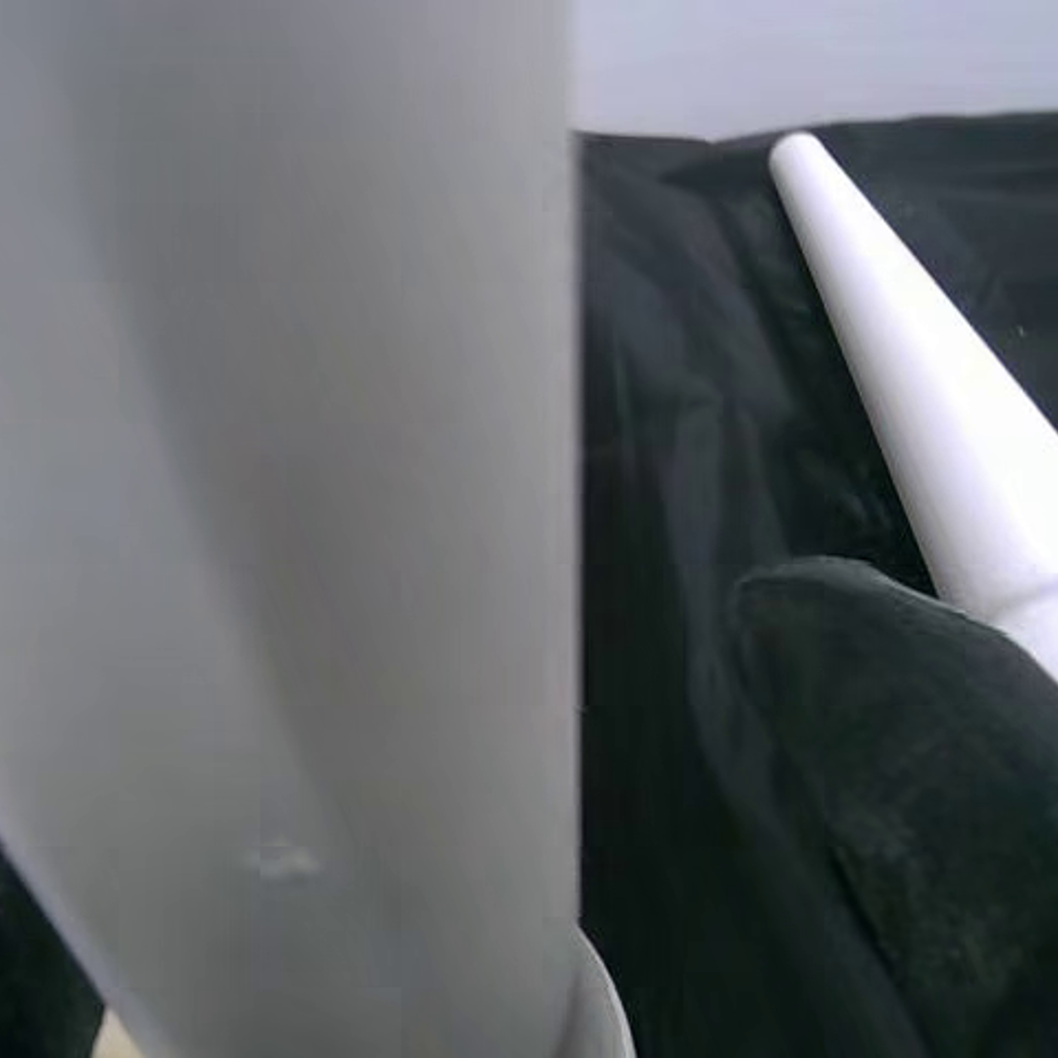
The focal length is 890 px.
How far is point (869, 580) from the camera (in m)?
0.09
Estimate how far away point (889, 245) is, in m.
0.30
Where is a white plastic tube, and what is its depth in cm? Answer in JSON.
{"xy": [1006, 508], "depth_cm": 18.2}
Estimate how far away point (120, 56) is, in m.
0.05
